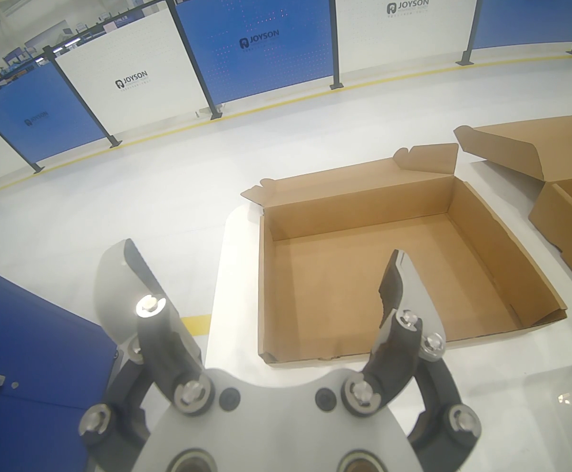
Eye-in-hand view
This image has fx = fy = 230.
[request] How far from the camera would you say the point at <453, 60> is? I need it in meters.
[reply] 2.587m.
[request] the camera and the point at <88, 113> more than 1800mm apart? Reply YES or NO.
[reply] YES.
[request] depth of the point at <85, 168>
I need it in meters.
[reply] 2.772m.
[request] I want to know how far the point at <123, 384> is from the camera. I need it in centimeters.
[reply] 7.1cm.
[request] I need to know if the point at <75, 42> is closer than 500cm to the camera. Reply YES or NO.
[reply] YES.
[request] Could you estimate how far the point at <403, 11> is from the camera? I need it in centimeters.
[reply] 213.6cm.
